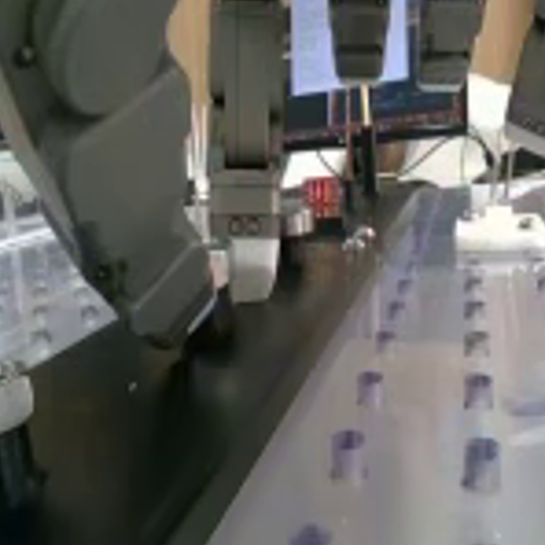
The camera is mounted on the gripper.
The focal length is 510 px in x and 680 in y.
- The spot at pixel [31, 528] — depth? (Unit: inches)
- Maybe 3.0 inches.
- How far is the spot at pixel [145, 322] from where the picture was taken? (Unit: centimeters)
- It's 10.0 centimeters away.
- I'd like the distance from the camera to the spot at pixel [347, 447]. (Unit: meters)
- I'd say 0.096 meters.
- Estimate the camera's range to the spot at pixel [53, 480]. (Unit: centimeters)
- Its depth is about 8.7 centimeters.
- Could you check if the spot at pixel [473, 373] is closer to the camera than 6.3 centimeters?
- No
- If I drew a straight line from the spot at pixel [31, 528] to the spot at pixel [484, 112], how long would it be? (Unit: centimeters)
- approx 111.5 centimeters
